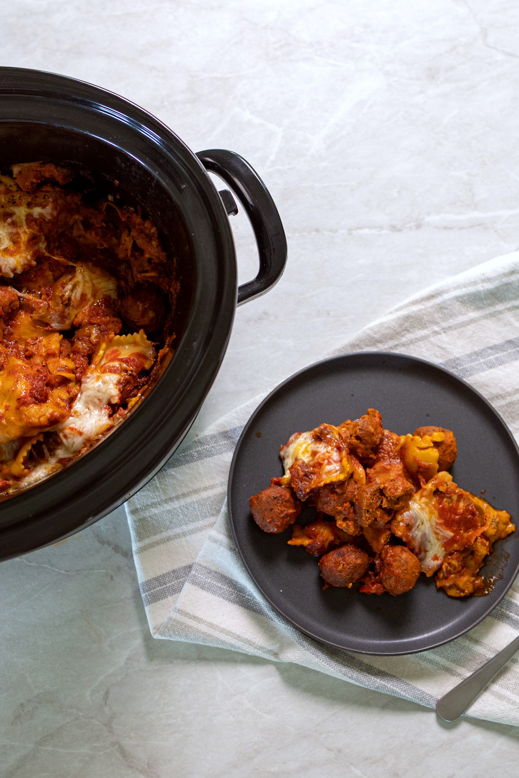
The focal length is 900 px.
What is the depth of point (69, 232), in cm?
61.9
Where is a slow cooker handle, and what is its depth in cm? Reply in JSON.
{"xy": [256, 215], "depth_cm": 59.7}
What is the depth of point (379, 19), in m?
0.79
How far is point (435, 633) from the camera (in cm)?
65.9
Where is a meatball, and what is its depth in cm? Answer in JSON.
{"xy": [398, 569], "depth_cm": 63.2}
